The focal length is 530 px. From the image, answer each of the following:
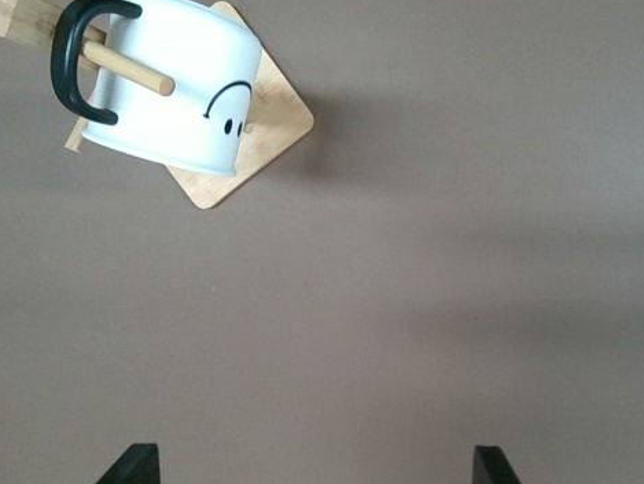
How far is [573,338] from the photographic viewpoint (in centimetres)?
57.1

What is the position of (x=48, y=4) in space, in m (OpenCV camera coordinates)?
(-0.136, -0.118, 0.279)

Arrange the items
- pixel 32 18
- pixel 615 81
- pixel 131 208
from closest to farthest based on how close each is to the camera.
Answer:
pixel 32 18
pixel 615 81
pixel 131 208

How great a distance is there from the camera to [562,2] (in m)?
0.540

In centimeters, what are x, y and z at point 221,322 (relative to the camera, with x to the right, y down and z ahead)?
(-11.5, 9.3, 61.8)

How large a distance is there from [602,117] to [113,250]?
1.825 feet

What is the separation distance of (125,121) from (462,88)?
0.379 metres

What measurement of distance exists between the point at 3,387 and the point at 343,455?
42.5 cm

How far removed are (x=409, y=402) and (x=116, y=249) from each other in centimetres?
38.1

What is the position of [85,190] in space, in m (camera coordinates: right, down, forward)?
(-0.268, -0.058, 0.622)

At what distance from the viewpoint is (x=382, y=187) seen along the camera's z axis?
581 mm

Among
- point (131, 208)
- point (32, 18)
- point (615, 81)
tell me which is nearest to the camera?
point (32, 18)

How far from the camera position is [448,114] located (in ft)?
1.853

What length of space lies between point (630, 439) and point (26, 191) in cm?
74.8

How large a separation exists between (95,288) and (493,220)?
0.461 metres

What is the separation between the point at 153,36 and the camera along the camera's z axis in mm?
286

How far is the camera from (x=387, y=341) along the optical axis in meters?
0.596

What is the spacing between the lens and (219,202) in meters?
0.603

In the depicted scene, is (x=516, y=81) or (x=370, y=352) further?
(x=370, y=352)

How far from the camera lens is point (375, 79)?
0.570 metres

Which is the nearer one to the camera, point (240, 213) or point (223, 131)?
point (223, 131)

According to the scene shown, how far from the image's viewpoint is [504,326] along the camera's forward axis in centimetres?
57.9

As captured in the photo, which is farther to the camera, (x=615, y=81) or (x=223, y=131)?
(x=615, y=81)
